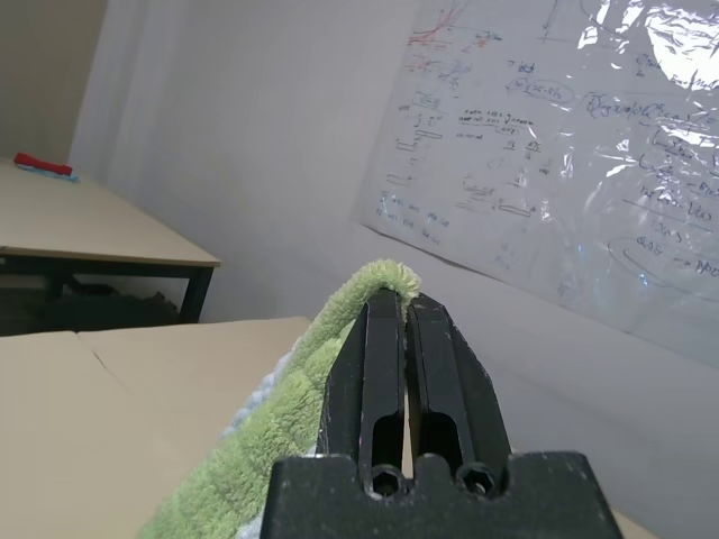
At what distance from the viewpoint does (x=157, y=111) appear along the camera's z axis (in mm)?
1994

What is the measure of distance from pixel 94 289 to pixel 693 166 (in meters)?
2.070

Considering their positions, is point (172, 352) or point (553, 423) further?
point (553, 423)

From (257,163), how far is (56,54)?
3.323ft

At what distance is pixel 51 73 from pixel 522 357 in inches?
82.90

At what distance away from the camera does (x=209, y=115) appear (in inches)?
71.06

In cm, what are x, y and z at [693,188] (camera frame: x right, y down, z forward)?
(73.1, -17.8, 95.1)

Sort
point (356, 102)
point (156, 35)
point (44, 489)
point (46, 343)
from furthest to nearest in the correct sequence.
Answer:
point (156, 35) > point (356, 102) > point (46, 343) > point (44, 489)

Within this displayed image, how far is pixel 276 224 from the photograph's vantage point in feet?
5.286

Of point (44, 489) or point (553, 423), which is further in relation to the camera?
point (553, 423)

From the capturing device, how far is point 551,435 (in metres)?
1.102

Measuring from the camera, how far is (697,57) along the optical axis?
0.953 m

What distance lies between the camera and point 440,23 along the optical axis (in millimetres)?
1272

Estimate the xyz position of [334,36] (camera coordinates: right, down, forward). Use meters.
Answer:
(-0.070, -0.782, 1.471)

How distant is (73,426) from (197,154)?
1.512m

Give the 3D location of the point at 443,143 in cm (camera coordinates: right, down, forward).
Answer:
(25.2, -36.4, 126.7)

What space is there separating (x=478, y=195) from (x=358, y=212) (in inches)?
15.17

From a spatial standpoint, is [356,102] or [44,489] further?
[356,102]

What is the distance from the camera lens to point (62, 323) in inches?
60.80

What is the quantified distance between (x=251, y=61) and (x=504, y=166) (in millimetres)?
1079

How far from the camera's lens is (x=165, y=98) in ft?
6.444

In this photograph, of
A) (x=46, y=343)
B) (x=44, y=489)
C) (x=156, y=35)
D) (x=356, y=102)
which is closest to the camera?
(x=44, y=489)

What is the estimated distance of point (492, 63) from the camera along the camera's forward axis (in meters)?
1.193
